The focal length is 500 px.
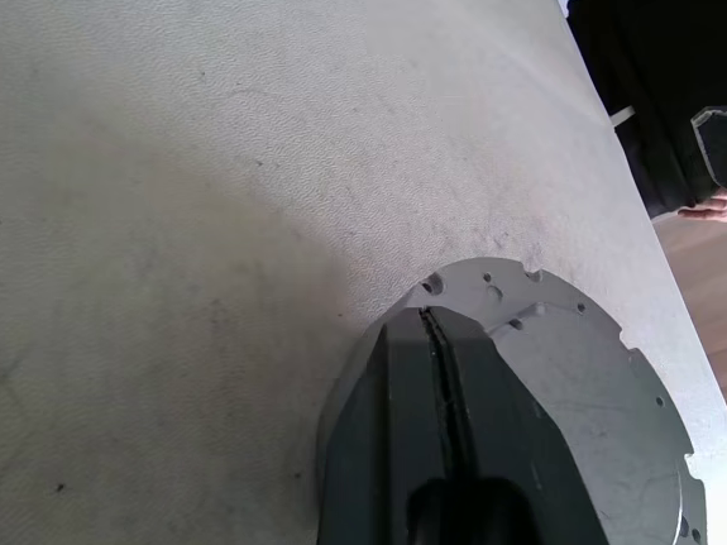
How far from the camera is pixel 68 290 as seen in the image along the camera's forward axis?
0.280 feet

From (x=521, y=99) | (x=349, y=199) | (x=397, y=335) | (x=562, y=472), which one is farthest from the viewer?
(x=521, y=99)

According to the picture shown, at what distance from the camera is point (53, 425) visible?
0.253 feet

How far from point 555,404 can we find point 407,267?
0.060 meters

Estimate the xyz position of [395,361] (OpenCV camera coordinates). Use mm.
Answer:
(5, 13, 74)

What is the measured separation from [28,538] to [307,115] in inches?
4.73

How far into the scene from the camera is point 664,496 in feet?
0.368

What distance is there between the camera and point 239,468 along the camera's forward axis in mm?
94

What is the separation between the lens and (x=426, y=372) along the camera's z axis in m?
0.071

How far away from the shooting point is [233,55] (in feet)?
0.448

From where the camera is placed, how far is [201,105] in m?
0.122

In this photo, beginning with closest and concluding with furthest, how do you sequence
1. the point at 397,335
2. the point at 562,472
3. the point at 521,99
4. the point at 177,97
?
1. the point at 562,472
2. the point at 397,335
3. the point at 177,97
4. the point at 521,99

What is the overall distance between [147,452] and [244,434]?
0.062 feet

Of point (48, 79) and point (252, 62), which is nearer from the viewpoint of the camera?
point (48, 79)

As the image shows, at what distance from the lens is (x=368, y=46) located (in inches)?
7.48

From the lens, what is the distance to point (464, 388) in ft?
0.218

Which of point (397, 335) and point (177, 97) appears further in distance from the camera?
point (177, 97)

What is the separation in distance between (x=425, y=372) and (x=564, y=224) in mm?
224

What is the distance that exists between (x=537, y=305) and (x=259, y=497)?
8.0 centimetres

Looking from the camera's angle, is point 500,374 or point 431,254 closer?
point 500,374

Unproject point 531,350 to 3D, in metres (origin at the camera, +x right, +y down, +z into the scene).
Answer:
(0.040, 0.019, 0.119)

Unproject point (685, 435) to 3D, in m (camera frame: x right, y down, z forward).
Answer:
(0.082, 0.042, 0.125)

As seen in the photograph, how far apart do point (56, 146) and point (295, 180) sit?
57 millimetres
